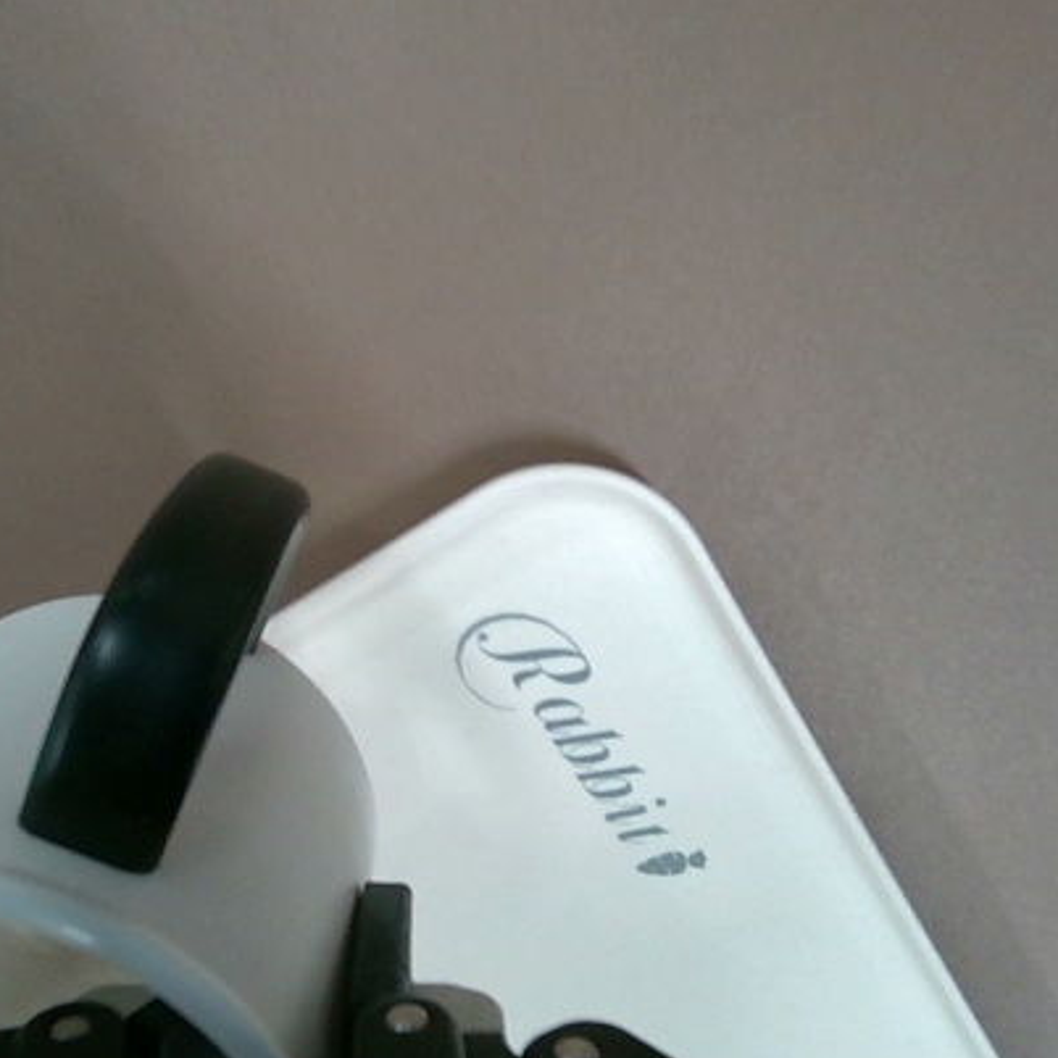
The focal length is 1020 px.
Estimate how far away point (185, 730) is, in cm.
10.5
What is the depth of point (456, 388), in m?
0.226
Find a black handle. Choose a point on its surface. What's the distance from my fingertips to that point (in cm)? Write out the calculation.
Where the fingertips would meet: pixel (339, 978), depth ≈ 16.4 cm
Black handle: pixel (193, 593), depth ≈ 10.8 cm
Ahead = object depth − fingertip depth = 10.8 − 16.4 = -5.6 cm
Right of the fingertips ≈ -1.2 cm
Down from the fingertips ≈ -6.2 cm
Distance = √(ahead² + right² + down²) = √((-5.6)² + (-1.2)² + (-6.2)²) = 8.4 cm
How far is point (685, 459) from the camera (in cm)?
23.0
